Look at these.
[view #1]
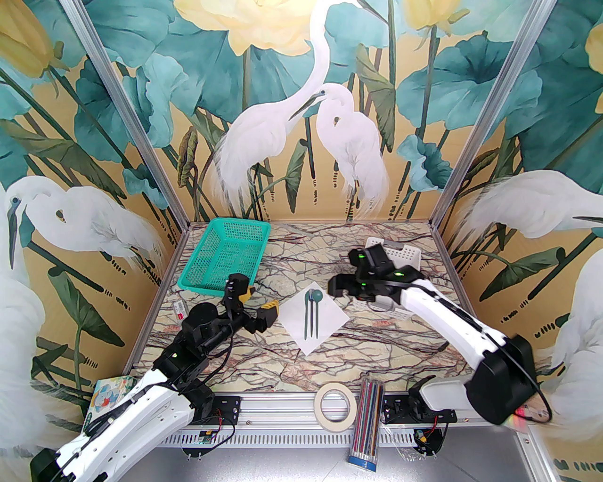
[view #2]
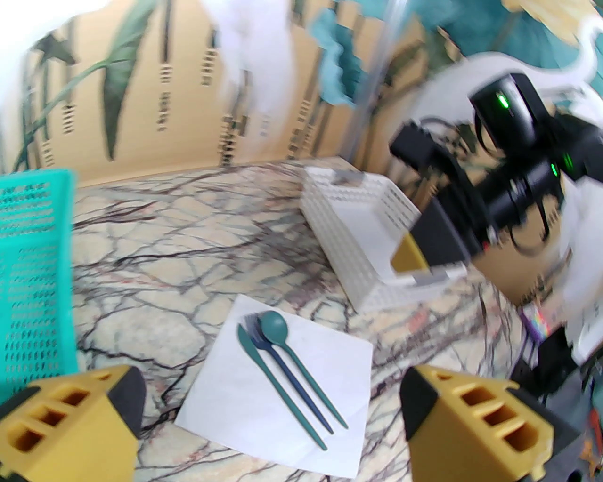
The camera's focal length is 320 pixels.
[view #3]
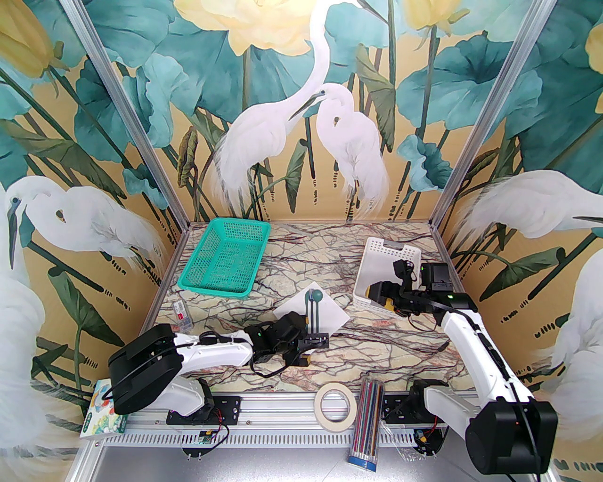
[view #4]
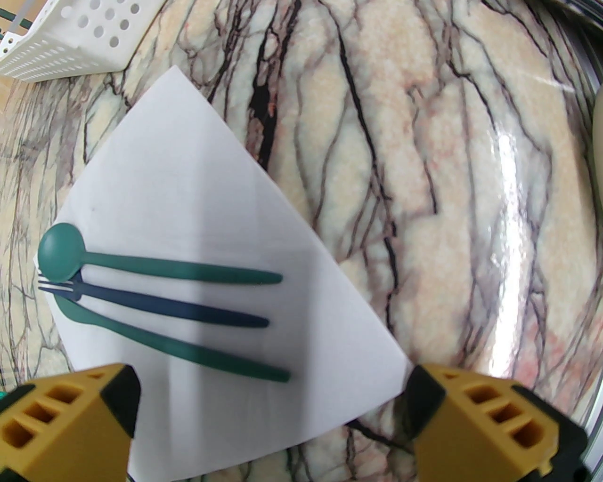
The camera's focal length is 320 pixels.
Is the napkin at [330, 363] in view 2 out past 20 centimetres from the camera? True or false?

True

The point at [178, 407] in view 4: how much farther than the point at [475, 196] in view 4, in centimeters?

4.0 centimetres

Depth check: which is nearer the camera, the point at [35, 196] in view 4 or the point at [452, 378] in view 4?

The point at [452, 378] in view 4

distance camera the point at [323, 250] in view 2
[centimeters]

53.4 centimetres

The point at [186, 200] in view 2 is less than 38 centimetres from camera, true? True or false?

False

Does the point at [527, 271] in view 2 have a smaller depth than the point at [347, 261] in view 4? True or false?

False

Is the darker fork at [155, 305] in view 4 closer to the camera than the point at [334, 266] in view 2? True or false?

True

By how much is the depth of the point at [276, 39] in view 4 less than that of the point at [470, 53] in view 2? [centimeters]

41.6 centimetres

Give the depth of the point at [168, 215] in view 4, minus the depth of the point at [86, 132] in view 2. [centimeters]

-32.4 centimetres

